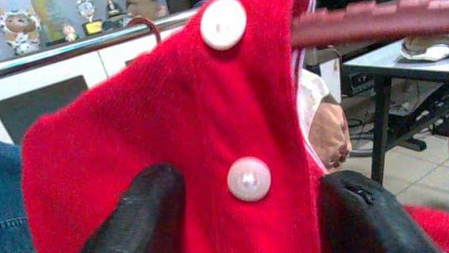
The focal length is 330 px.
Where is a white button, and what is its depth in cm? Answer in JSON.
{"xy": [224, 18], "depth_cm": 7.7}
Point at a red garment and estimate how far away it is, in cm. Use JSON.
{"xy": [195, 107], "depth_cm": 8.7}
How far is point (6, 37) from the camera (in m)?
1.034
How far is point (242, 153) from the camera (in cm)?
8.3
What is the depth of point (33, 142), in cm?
10.6
